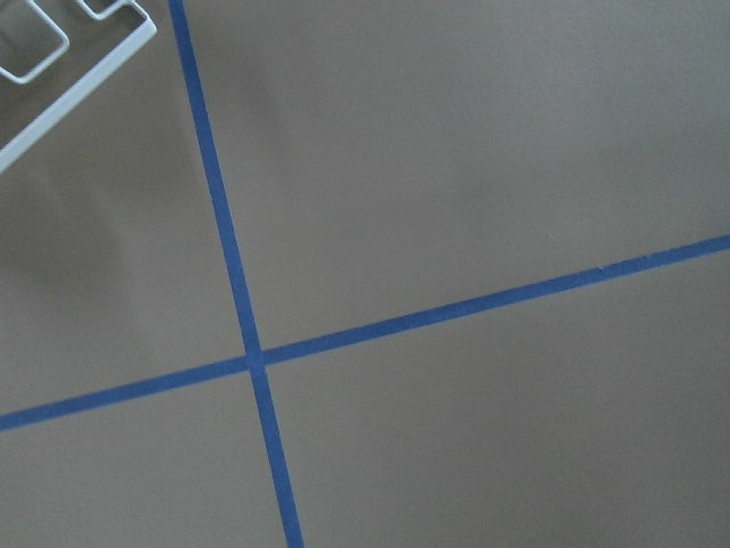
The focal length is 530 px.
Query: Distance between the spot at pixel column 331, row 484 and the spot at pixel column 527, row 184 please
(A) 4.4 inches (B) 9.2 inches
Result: B
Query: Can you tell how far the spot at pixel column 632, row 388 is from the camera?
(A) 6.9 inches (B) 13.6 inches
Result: B
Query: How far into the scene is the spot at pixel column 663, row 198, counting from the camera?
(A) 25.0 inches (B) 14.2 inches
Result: B
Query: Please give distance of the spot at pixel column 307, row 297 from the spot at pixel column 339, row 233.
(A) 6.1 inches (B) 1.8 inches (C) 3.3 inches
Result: B
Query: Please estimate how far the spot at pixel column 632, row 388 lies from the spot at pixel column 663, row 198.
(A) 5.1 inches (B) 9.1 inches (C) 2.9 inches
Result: A
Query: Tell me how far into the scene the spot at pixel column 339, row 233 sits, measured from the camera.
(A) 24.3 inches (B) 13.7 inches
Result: B
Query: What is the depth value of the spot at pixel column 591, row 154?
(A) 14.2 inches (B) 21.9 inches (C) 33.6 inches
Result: A
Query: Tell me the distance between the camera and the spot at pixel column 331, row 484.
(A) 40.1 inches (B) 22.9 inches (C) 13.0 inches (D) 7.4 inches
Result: C
